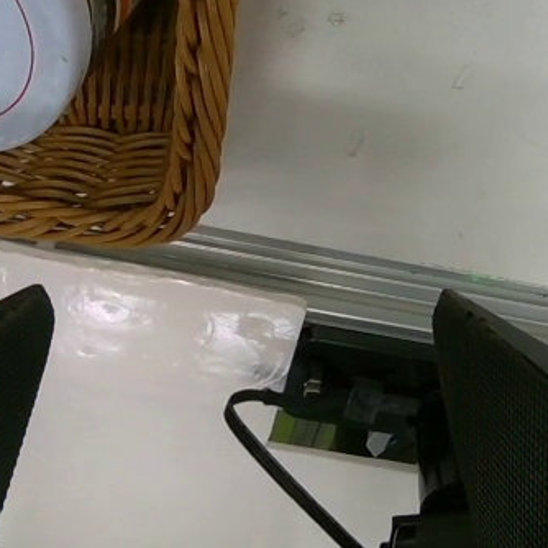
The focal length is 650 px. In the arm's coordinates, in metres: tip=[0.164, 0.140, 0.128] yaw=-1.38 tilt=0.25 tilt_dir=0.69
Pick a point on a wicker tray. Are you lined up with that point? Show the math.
Wicker tray: at (123, 173)
Where the gripper would land: (292, 79)
Gap right in the image ≈ -0.057 m
Gap up in the image ≈ -0.023 m
Image right, in the arm's axes = (cos(yaw), sin(yaw)) = (cos(-1.38), sin(-1.38)) = (0.190, -0.982)
Image up, in the arm's axes = (-sin(yaw), cos(yaw)) = (0.982, 0.190)
Move = gap right × image right + gap up × image up = -0.057 × (0.190, -0.982) + (-0.023) × (0.982, 0.190) = (-0.033, 0.052) m
Target = tip + move = (0.164, 0.140) + (-0.033, 0.052) = (0.131, 0.192) m
Length of the move = √((-0.033)² + 0.052²) = 0.062 m
Lined up (within 0.02 m)? 0.062 ≥ 0.02, so no
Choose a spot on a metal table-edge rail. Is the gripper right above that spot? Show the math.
Metal table-edge rail: at (353, 291)
Where the gripper would land: (292, 79)
Gap right in the image ≈ 0.033 m
Gap up in the image ≈ -0.110 m
Image right, in the arm's axes = (cos(yaw), sin(yaw)) = (cos(-1.38), sin(-1.38)) = (0.190, -0.982)
Image up, in the arm's axes = (-sin(yaw), cos(yaw)) = (0.982, 0.190)
Move = gap right × image right + gap up × image up = 0.033 × (0.190, -0.982) + (-0.110) × (0.982, 0.190) = (-0.102, -0.053) m
Target = tip + move = (0.164, 0.140) + (-0.102, -0.053) = (0.062, 0.087) m
Length of the move = √((-0.102)² + (-0.053)²) = 0.115 m
Lined up (within 0.02 m)? 0.115 ≥ 0.02, so no
